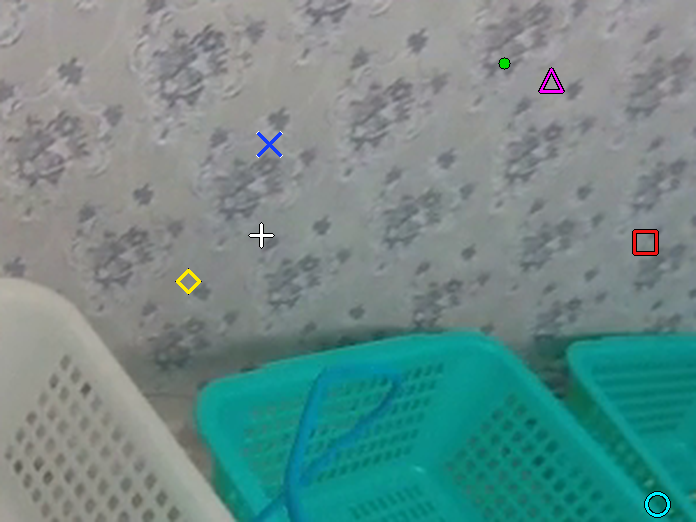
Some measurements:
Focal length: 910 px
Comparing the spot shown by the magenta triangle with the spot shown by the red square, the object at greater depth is the spot shown by the red square.
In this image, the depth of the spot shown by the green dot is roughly 54.0 centimetres.
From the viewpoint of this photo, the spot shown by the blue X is 52.3 centimetres away.
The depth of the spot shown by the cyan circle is 59.3 centimetres.
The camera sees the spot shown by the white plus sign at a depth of 56.3 centimetres.
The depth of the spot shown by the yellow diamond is 56.9 centimetres.
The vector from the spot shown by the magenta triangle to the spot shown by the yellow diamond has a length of 25.1 centimetres.
